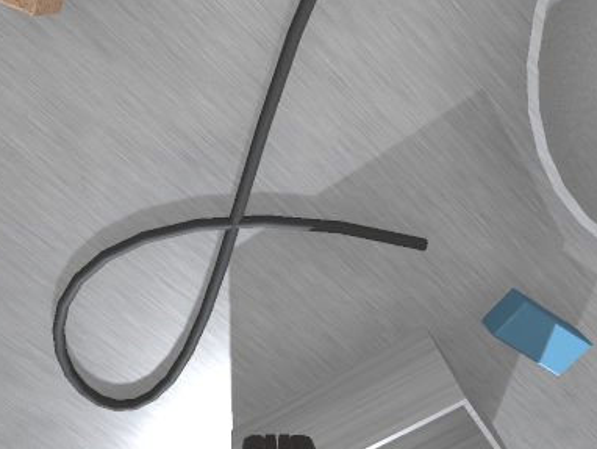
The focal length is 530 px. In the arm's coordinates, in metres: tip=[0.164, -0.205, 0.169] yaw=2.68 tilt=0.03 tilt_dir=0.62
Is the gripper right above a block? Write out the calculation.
Block: at (536, 332)
Spot straight below the gripper: (258, 241)
Gap right in the image ≈ 0.110 m
Gap up in the image ≈ -0.035 m
Image right, in the arm's axes = (cos(yaw), sin(yaw)) = (cos(2.68), sin(2.68)) = (-0.895, 0.445)
Image up, in the arm's axes = (-sin(yaw), cos(yaw)) = (-0.445, -0.895)
Move = gap right × image right + gap up × image up = 0.110 × (-0.895, 0.445) + (-0.035) × (-0.445, -0.895) = (-0.083, 0.080) m
Goal = tip + move = (0.164, -0.205) + (-0.083, 0.080) = (0.081, -0.125) m
Distance to move = √((-0.083)² + 0.080²) = 0.115 m
Lined up (within 0.02 m)? 0.115 ≥ 0.02, so no
